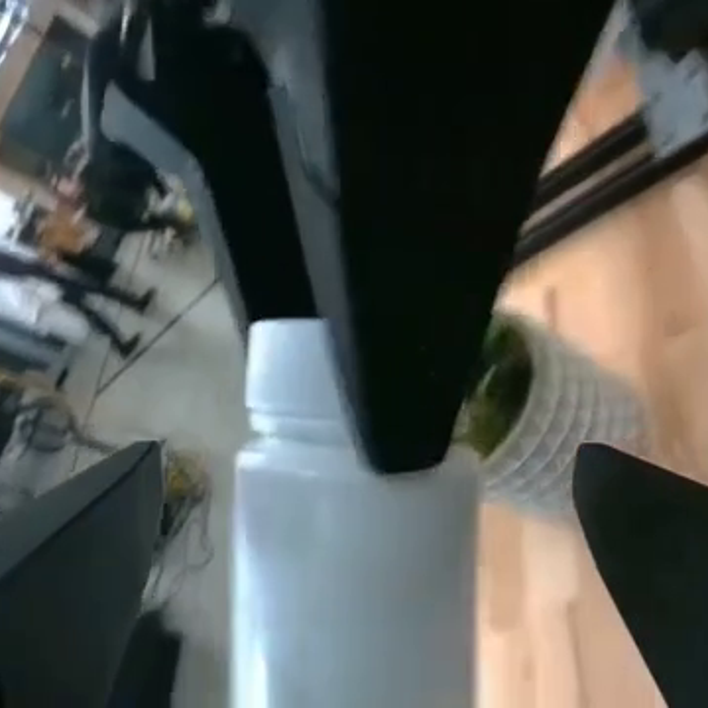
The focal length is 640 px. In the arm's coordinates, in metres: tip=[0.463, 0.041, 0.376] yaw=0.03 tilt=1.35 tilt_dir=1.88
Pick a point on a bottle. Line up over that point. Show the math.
Bottle: pixel (354, 537)
Going straight down, the gripper lands at: (373, 470)
Offset right in the image ≈ 0.004 m
Offset up in the image ≈ -0.020 m
Image right, in the arm's axes = (cos(yaw), sin(yaw)) = (cos(0.03), sin(0.03)) = (1.000, 0.030)
Image up, in the arm's axes = (-sin(yaw), cos(yaw)) = (-0.030, 1.000)
Move = offset right × image right + offset up × image up = 0.004 × (1.000, 0.030) + (-0.020) × (-0.030, 1.000) = (0.005, -0.020) m
New position = tip + move = (0.463, 0.041) + (0.005, -0.020) = (0.468, 0.021) m
Length of the move = √(0.005² + (-0.020)²) = 0.021 m
Lined up before moving (within 0.02 m)? 0.021 ≥ 0.02, so no
